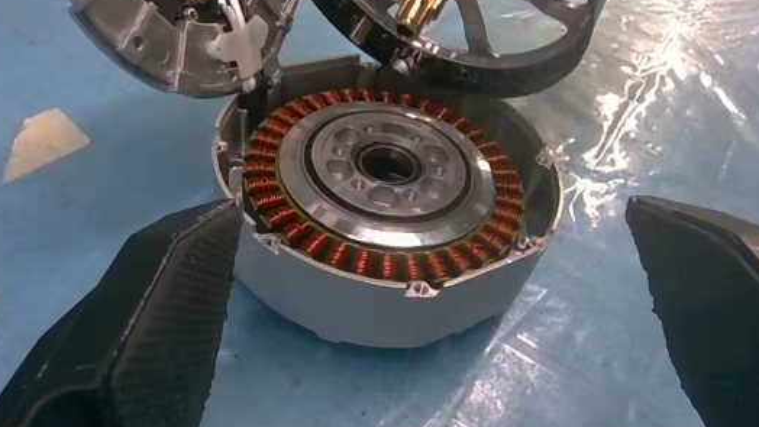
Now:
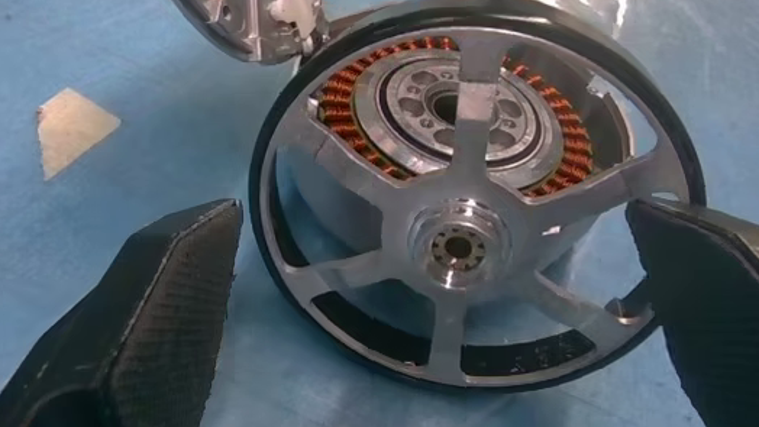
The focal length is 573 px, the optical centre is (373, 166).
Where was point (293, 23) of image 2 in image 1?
[232, 63]
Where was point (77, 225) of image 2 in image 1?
[12, 226]
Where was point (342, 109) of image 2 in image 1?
[266, 148]
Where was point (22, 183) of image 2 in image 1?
out of view
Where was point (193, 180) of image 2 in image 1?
[132, 201]
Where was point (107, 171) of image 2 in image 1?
[59, 183]
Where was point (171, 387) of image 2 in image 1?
on the gripper
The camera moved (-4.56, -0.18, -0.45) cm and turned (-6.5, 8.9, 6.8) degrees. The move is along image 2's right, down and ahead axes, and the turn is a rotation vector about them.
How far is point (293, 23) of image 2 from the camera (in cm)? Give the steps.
In image 1: (232, 63)
Lens distortion: small
Without the rotation = (232, 63) rotated by (6.5, -8.9, -6.8) degrees = (111, 11)
Disparity in x = 111 - 293 = -182 px
Pixels from centre = 111 - 373 = -262 px
Depth = (focal length * move right - pixels from centre * move ahead) / disparity = (573 * (-4.56) - (-262) * (-0.45)) / (-182) = (-2612.88 - 117.9) / (-182) = -2730.78 / (-182) = 15.0 cm
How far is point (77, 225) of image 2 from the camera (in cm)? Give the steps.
In image 1: (12, 226)
Lens distortion: small
Without the rotation = (12, 226) rotated by (6.5, -8.9, -6.8) degrees = (-115, 217)
Disparity in x = -115 - 77 = -192 px
Pixels from centre = -115 - 373 = -488 px
Depth = (focal length * move right - pixels from centre * move ahead) / disparity = (573 * (-4.56) - (-488) * (-0.45)) / (-192) = (-2612.88 - 219.6) / (-192) = -2832.48 / (-192) = 14.8 cm
